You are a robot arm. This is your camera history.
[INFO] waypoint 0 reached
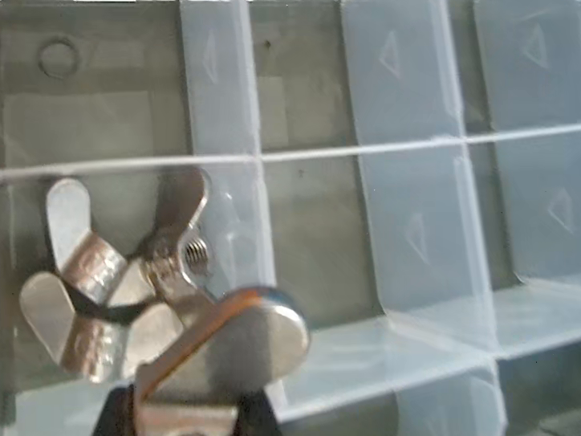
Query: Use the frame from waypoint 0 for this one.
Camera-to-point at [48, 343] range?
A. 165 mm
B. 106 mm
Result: A.
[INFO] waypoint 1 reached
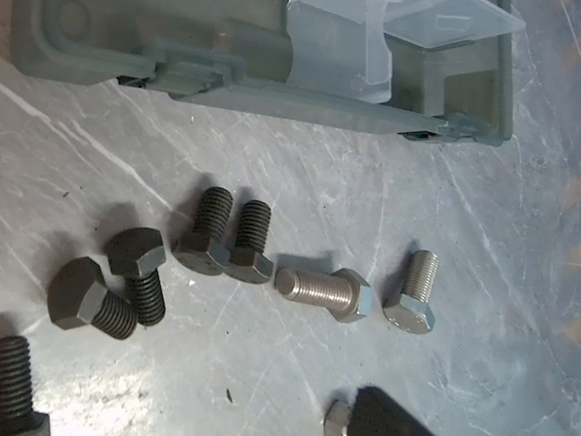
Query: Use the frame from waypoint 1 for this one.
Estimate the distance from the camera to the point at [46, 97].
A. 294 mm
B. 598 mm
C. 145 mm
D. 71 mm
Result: C.
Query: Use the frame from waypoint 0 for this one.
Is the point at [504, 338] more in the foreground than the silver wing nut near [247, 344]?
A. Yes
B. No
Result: B.
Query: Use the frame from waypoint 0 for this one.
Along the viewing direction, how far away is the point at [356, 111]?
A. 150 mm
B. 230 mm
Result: B.
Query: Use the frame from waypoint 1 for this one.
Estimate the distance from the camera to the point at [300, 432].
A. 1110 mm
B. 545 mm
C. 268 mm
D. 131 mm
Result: C.
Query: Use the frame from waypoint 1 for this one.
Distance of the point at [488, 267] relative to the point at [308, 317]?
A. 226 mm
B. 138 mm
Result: A.
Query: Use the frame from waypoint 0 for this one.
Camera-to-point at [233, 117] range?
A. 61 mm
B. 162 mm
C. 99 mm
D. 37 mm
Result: B.
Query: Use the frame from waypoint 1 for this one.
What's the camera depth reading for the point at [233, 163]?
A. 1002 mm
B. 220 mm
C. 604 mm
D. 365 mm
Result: B.
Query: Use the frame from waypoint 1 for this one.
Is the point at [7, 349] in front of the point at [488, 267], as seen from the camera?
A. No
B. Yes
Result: B.
